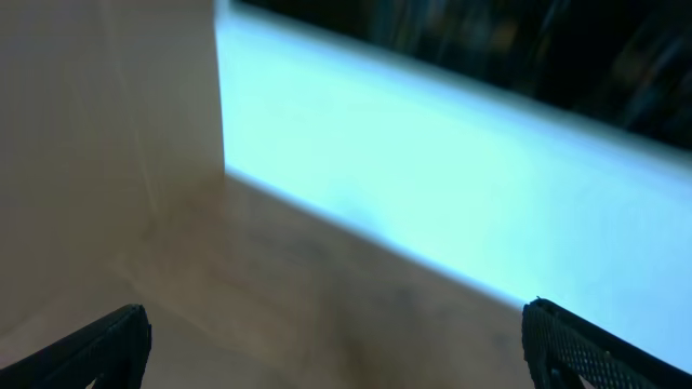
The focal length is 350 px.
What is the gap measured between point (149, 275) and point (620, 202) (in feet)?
2.630

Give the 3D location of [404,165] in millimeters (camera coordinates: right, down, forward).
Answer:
(106, -55, 660)

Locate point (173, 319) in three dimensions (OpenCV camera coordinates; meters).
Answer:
(-0.298, 0.212, 0.595)

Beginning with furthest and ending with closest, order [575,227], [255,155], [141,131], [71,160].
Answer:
[255,155] > [141,131] > [575,227] > [71,160]

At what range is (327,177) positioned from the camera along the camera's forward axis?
76.3 centimetres

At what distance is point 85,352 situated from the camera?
66 mm

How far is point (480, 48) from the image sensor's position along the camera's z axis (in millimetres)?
570

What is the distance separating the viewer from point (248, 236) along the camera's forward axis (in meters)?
0.760

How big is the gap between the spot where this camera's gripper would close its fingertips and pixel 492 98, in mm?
542

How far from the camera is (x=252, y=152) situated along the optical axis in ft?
2.706

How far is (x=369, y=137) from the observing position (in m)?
0.662

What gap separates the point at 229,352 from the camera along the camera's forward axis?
1.870ft

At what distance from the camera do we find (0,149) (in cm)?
44.1

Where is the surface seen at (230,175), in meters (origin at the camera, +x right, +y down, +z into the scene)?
(-0.299, -0.051, 0.896)

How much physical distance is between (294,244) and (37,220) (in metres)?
0.431

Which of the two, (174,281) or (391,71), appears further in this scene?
(174,281)

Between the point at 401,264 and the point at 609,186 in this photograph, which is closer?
the point at 609,186

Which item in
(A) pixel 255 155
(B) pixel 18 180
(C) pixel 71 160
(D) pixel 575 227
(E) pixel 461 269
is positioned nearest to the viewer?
(B) pixel 18 180

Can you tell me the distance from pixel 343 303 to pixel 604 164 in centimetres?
49.2

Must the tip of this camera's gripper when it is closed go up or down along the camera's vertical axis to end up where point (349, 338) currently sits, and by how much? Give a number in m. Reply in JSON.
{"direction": "down", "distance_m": 0.223}

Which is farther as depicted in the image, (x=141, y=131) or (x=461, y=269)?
(x=461, y=269)

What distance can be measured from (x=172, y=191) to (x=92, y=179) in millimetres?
191

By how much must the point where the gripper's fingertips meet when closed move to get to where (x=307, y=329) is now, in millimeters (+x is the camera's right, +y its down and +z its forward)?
(-71, 205, 531)

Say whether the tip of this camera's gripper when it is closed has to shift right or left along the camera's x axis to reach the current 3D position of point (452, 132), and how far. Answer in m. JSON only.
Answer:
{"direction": "right", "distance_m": 0.175}

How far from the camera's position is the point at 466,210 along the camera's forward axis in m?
0.655

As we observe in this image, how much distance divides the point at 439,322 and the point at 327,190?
35.8cm

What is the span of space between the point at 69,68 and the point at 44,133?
9.6 centimetres
